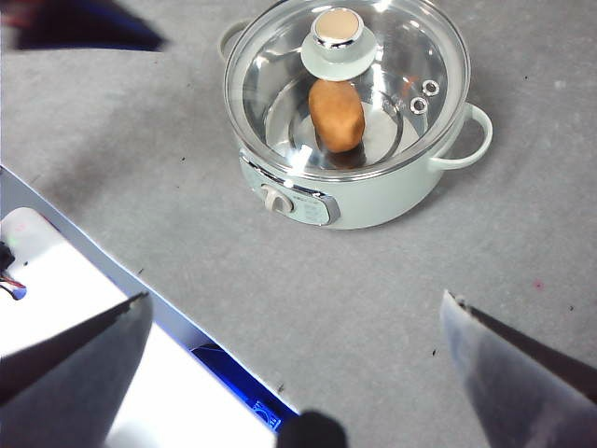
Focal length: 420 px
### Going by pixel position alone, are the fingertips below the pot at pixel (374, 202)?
yes

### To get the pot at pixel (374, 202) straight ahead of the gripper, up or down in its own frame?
down

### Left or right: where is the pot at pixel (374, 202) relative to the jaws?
right

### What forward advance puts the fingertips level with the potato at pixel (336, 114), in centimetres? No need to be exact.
33 cm

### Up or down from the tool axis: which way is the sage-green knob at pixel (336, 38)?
up

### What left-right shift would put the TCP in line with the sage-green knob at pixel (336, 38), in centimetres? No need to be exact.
3 cm right

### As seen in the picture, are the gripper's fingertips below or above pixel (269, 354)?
above

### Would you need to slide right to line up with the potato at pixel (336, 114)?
yes

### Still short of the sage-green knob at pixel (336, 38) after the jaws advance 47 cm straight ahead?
no

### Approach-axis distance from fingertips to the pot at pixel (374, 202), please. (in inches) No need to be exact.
11 in

